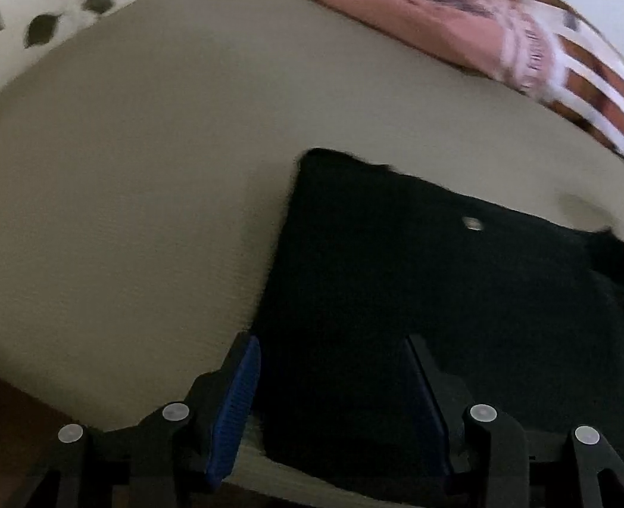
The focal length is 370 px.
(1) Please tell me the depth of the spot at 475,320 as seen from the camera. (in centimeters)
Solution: 17.5cm
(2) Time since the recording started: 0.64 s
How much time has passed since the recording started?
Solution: 0.64 s
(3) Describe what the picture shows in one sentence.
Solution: A gripper with two dark fingers is held over a black piece of fabric lying on a beige surface, with patterned fabric near the top corners.
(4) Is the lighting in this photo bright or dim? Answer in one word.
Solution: Dim
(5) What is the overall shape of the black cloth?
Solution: Roughly rectangular
